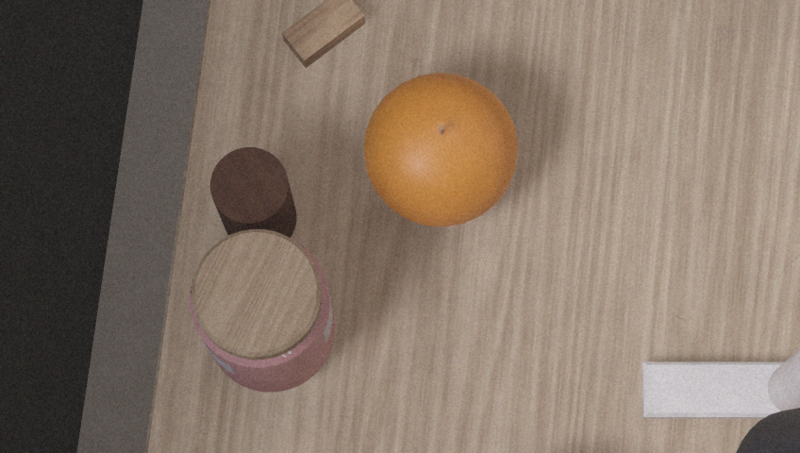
the jar near <263, 310> observed depth:
110.5cm.
the cylinder near <253, 192> camera range:
115.6cm.
depth of the spot at pixel <339, 20>:
124.4cm.
